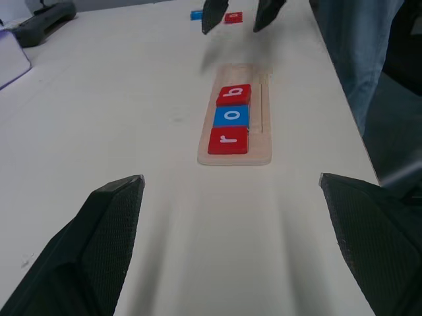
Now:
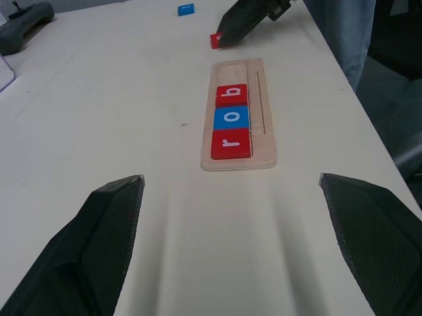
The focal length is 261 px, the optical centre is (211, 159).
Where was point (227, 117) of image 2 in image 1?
[227, 115]
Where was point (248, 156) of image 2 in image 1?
[245, 152]
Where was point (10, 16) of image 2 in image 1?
[35, 12]
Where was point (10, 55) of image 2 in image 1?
[30, 48]
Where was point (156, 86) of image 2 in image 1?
[163, 83]
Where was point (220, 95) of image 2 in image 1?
[222, 95]
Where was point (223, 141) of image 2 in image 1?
[221, 137]
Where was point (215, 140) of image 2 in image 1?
[213, 136]
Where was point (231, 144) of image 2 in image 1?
[228, 140]
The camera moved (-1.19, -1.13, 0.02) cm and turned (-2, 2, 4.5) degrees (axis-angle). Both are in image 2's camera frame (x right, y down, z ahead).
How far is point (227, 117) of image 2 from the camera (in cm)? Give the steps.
In image 1: (227, 115)
Lens distortion: small
Corrected for the turn = (227, 115) rotated by (2, -2, -4.5) degrees = (214, 105)
Disparity in x = 214 - 227 = -13 px
Pixels from centre = 214 - 211 = 3 px
Depth = (focal length × move right - pixels from centre × move ahead) / disparity = (261 × (-1.19) - 3 × 0.02) / (-13) = (-310.59 - 0.06) / (-13) = -310.65 / (-13) = 23.9 cm
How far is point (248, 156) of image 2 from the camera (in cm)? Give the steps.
In image 1: (245, 152)
Lens distortion: small
Corrected for the turn = (245, 152) rotated by (2, -2, -4.5) degrees = (235, 141)
Disparity in y = 141 - 156 = -15 px
Pixels from centre = 141 - 159 = -18 px
Depth = (focal length × move down - pixels from centre × move ahead) / disparity = (261 × (-1.13) - (-18) × 0.02) / (-15) = (-294.93 - (-0.36)) / (-15) = -294.57 / (-15) = 19.6 cm
